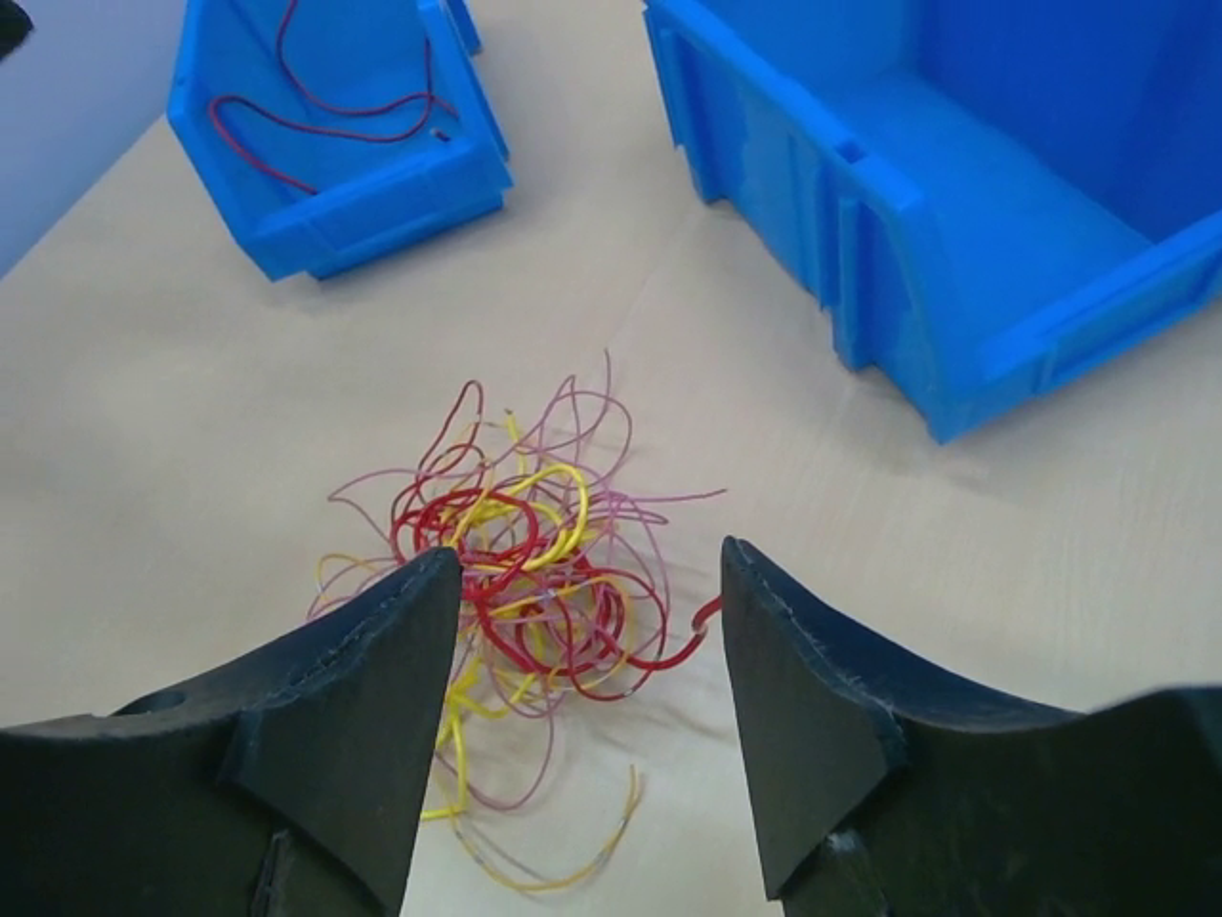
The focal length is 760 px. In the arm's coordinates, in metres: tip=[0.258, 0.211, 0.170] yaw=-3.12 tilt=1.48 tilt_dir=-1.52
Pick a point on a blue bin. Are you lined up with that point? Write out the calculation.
Blue bin: pixel (986, 176)
Spot straight below the gripper: (717, 746)
Gap right in the image ≈ 0.153 m
Gap up in the image ≈ 0.249 m
Image right, in the arm's axes = (cos(yaw), sin(yaw)) = (cos(-3.12), sin(-3.12)) = (-1.000, -0.022)
Image up, in the arm's axes = (-sin(yaw), cos(yaw)) = (0.022, -1.000)
Move = gap right × image right + gap up × image up = 0.153 × (-1.000, -0.022) + 0.249 × (0.022, -1.000) = (-0.148, -0.252) m
Target = tip + move = (0.258, 0.211) + (-0.148, -0.252) = (0.110, -0.041) m
Distance to move = √((-0.148)² + (-0.252)²) = 0.292 m
Lined up (within 0.02 m)? 0.292 ≥ 0.02, so no
